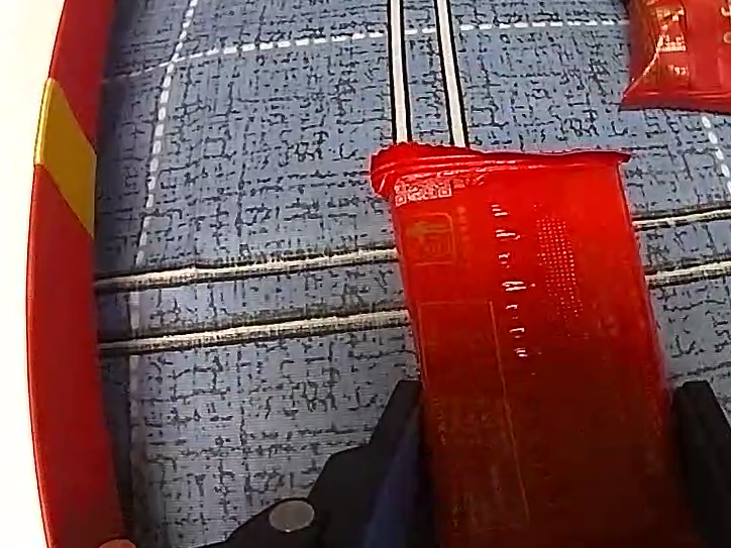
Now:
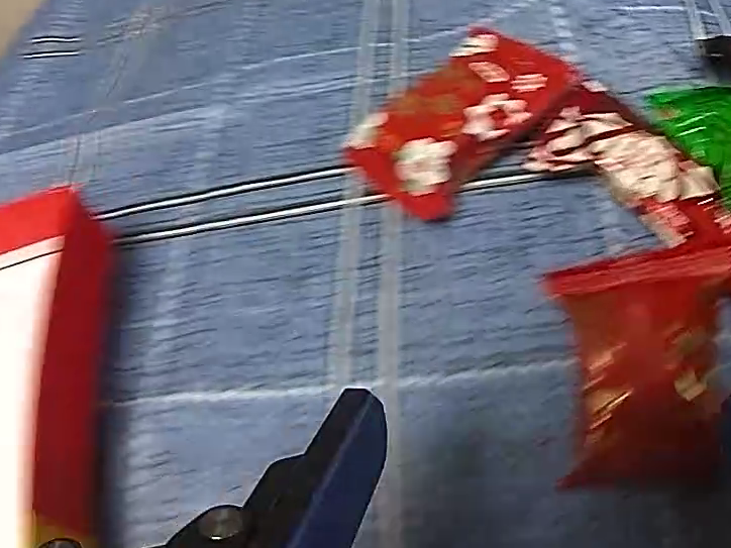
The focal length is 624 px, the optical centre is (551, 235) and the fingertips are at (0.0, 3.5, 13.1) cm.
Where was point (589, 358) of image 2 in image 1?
[643, 0]
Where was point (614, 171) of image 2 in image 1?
out of view
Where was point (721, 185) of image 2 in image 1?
out of view
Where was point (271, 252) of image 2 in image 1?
out of view
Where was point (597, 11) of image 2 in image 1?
out of view
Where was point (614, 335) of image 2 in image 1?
out of view
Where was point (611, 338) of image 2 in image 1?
out of view
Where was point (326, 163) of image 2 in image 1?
out of view
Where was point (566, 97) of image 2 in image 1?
out of view
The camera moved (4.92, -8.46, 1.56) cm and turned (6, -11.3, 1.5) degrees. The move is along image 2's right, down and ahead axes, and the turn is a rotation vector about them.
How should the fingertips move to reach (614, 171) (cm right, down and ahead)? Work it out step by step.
Match in image 1: out of view, so can't triangulate
Depth by eye ≈ 19.2 cm
Right of the camera = (x − centre x) × depth / focal length = (614 − 551) × 19.2 / 624 = 1.9 cm
Down from the camera = (y − centre y) × depth / focal length = (171 − 235) × 19.2 / 624 = -2.0 cm
From the fingertips = (right, down, depth) − fingertips = (1.9, -2.0, 19.2) − (0.0, 3.5, 13.1) = (1.9, -5.5, 6.1) cm
Between the fingers? no
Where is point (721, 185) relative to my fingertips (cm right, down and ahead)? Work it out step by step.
Match in image 1: out of view, so can't triangulate
Depth by eye ≈ 19.1 cm
Right of the camera = (x − centre x) × depth / focal length = (721 − 551) × 19.1 / 624 = 5.2 cm
Down from the camera = (y − centre y) × depth / focal length = (185 − 235) × 19.1 / 624 = -1.5 cm
From the fingertips = (right, down, depth) − fingertips = (5.2, -1.5, 19.1) − (0.0, 3.5, 13.1) = (5.2, -5.0, 6.0) cm
Between the fingers? no
